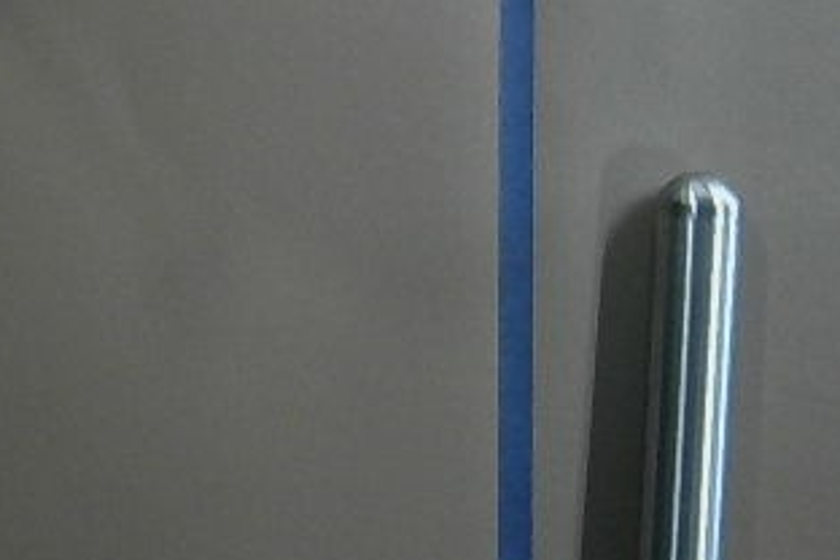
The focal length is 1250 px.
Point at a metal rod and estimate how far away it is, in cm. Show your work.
Pixel: (701, 208)
Edges: (655, 472), (722, 476)
Span in the image = √((722 - 655)² + (476 - 472)²) = 67 px
Physical span ≈ 1.8 cm
Depth = focal length × physical span / span in the image = 1250 × 1.8 / 67 = 33.6 cm
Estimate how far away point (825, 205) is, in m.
0.36
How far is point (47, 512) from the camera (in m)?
0.35
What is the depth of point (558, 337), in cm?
35.8
